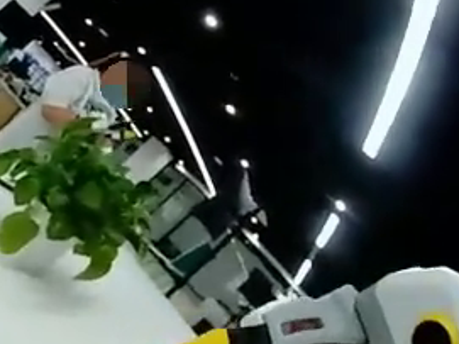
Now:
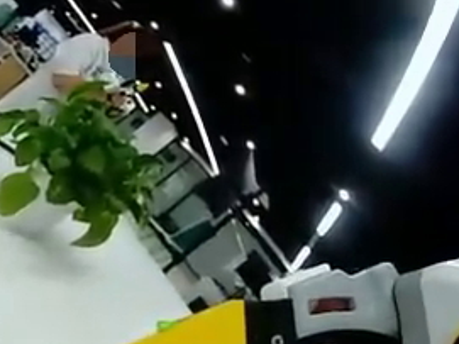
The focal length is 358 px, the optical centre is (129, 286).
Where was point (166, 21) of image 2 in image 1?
[153, 46]
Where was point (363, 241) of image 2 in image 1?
[362, 251]
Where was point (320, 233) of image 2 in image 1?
[320, 245]
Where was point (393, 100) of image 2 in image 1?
[381, 107]
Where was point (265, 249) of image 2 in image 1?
[266, 266]
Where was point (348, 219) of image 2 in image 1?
[345, 230]
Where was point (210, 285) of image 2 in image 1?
[214, 306]
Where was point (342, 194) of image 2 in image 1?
[339, 204]
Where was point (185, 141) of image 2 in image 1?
[180, 164]
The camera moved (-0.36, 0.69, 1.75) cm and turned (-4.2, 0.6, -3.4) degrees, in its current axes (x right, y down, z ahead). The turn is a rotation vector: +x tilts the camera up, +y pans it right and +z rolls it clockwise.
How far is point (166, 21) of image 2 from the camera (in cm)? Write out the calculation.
Same point in image 1: (153, 46)
Lens distortion: too large to triangulate
Depth by eye ≈ 393.0 cm
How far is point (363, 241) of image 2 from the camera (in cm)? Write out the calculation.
Same point in image 1: (362, 251)
Lens distortion: too large to triangulate
Depth by eye ≈ 397.2 cm
